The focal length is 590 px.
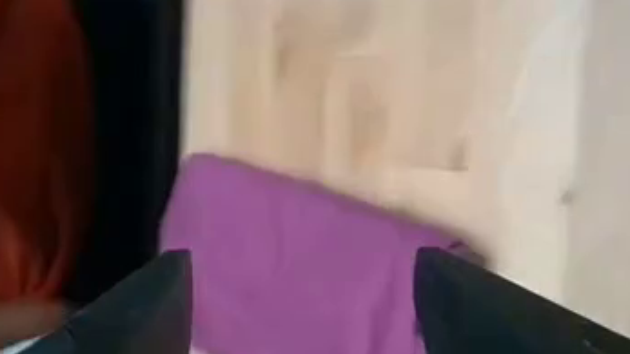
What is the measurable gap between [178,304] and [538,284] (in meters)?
0.195

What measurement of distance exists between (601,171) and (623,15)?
5.7 centimetres

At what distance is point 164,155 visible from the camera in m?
0.454

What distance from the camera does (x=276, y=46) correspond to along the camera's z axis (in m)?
0.367

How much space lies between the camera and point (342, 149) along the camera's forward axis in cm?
32.9

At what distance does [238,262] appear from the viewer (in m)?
0.373

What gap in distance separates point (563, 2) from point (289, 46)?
16.2 centimetres

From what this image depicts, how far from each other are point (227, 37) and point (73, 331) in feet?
1.173

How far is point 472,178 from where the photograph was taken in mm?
271

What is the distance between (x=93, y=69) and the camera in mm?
605

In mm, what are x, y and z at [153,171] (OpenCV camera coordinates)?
(-129, -4, 458)

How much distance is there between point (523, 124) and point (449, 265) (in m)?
0.173

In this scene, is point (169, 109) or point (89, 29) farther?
point (89, 29)

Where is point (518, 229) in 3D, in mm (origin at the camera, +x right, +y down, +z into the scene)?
(83, 22, 257)

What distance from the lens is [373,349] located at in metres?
0.291

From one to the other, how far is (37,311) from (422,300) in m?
0.619

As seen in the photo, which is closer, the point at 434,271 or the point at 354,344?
the point at 434,271

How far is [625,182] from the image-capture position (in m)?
0.227

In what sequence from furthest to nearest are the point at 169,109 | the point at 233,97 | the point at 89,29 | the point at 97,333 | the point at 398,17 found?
1. the point at 89,29
2. the point at 169,109
3. the point at 233,97
4. the point at 398,17
5. the point at 97,333

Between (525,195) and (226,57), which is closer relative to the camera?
(525,195)

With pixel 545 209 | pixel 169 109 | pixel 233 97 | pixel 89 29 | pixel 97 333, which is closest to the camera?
pixel 97 333

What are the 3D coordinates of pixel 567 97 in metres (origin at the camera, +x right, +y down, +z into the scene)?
(0.097, -0.031, 0.242)

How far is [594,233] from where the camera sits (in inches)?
9.26
